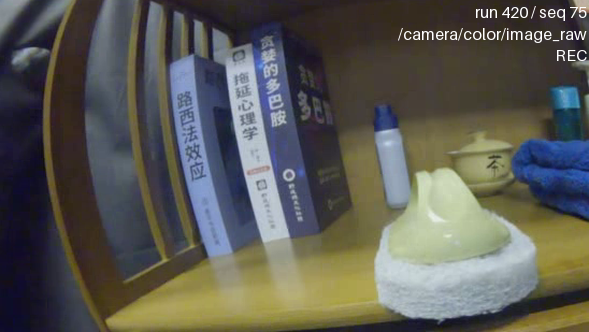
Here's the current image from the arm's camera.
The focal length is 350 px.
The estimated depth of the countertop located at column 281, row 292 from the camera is 20.1 cm.
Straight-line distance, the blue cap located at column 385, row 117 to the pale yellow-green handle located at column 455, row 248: 31.3 cm.
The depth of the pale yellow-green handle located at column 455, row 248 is 12.3 cm.
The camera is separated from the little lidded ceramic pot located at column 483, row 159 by 35.4 cm.
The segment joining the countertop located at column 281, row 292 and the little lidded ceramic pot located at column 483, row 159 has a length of 28.5 cm.
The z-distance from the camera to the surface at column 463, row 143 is 47.2 cm.
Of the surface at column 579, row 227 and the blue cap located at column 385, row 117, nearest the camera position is the surface at column 579, row 227.
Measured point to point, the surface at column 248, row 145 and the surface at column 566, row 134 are 39.7 cm apart.
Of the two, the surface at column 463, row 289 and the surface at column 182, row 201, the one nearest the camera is the surface at column 463, row 289.
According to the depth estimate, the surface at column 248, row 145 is 38.6 cm from the camera.
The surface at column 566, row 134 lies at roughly 36.4 cm from the camera.
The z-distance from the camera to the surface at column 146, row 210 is 32.3 cm.
